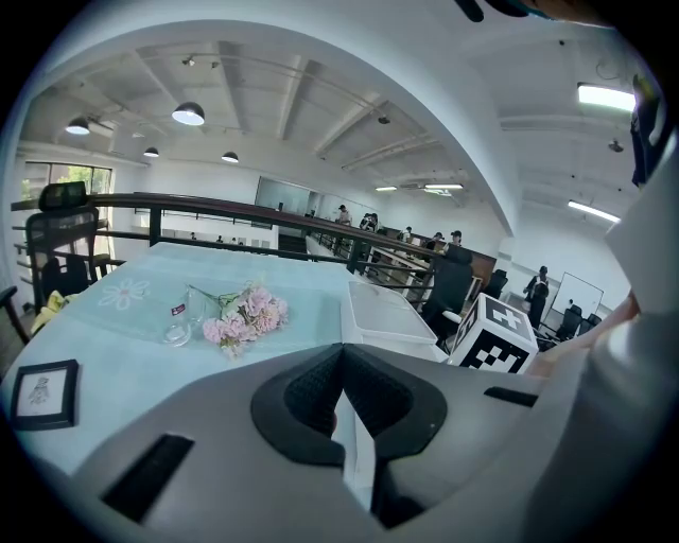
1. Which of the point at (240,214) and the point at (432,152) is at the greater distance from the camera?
the point at (432,152)
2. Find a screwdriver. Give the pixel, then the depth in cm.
I don't see a screwdriver.
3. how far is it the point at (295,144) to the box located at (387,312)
about 638 centimetres
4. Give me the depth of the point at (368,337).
about 30 centimetres
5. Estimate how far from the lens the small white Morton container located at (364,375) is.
I can't spot any small white Morton container.
